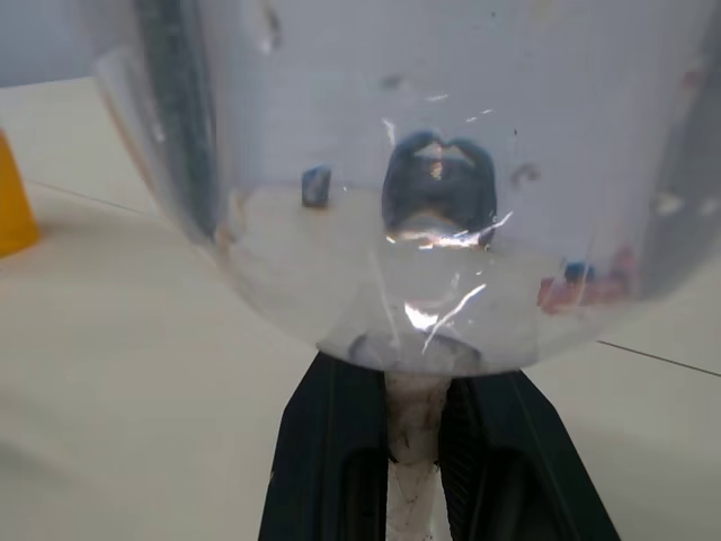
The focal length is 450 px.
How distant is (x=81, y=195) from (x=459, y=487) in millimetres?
342

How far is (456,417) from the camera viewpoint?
0.069m

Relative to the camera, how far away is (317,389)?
0.068 meters

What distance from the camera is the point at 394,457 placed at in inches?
3.04

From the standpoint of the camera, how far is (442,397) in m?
0.071

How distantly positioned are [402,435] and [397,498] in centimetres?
1.4

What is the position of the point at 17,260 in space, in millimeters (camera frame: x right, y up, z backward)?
(-192, 6, -250)

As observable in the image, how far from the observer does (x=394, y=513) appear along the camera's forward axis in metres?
0.082

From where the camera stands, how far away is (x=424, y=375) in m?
0.069

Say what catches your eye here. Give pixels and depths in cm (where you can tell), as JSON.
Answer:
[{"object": "thin stem", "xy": [414, 457], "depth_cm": 7.8}, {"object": "empty bowl", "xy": [417, 192]}]

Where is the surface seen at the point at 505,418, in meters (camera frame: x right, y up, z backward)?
(0.022, -0.021, -0.064)

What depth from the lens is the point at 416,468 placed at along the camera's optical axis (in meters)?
0.079

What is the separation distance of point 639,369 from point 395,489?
0.143 m

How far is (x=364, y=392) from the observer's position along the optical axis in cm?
6.6
